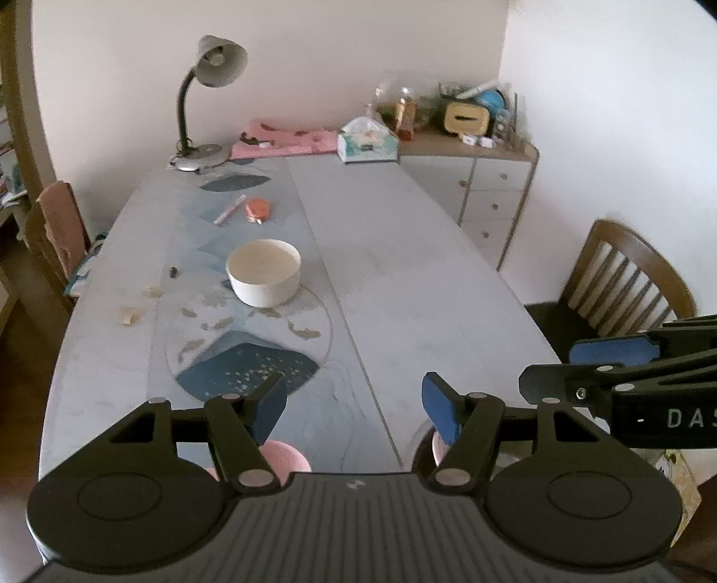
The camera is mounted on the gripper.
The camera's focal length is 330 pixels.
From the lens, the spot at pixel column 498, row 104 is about 111 cm away.
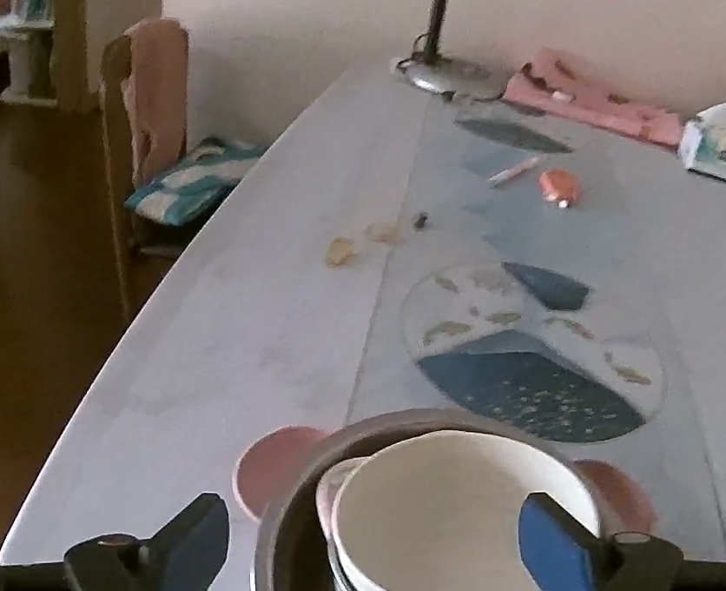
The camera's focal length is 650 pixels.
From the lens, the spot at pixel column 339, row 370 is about 51 cm away.
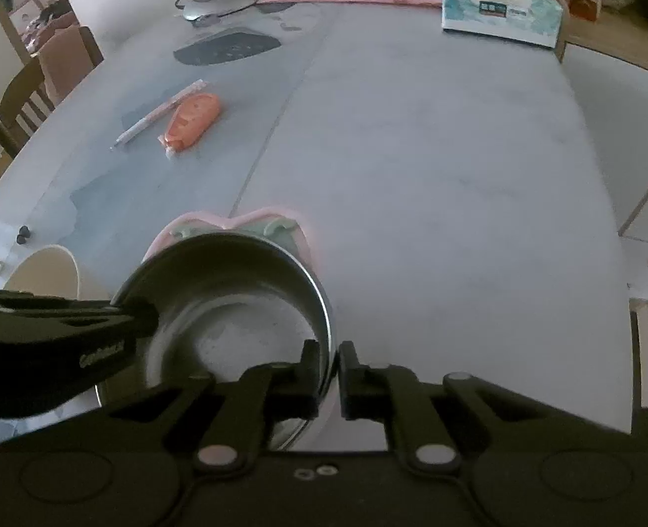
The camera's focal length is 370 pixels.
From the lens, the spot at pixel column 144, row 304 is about 17 cm away.
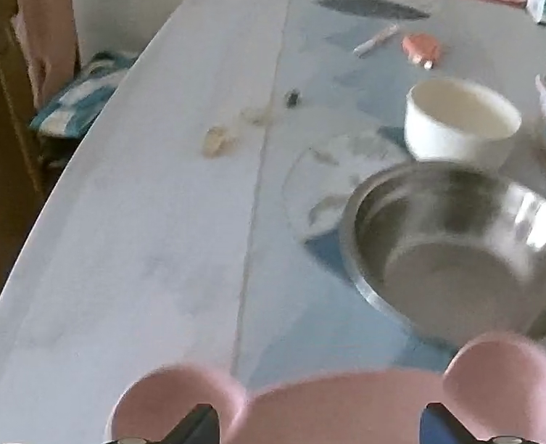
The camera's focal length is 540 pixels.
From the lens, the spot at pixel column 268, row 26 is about 78 cm away.
